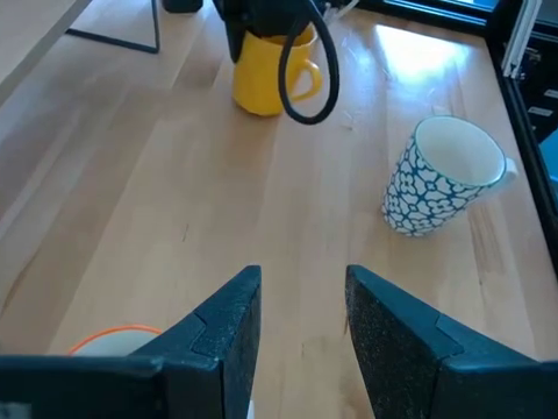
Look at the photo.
Prompt: Based on this photo, does the yellow-patterned mug @ (255, 73) appear right of the end effector?
a) Yes b) No
Response: b

Prompt: State whether the blue-patterned cream mug @ (451, 150) appears to the right or left of the fingertips in the image.
a) left b) right
Response: b

Prompt: Horizontally in the photo, is the path from the handle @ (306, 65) to the blue-patterned cream mug @ (451, 150) to the right or to the left?
a) left b) right
Response: b

Prompt: In the image, is the blue-patterned cream mug @ (451, 150) up or down from the yellow-patterned mug @ (255, 73)?
a) up b) down
Response: b

Prompt: To get the blue-patterned cream mug @ (451, 150) onto the handle, is the required image direction down or up?
a) down b) up
Response: b

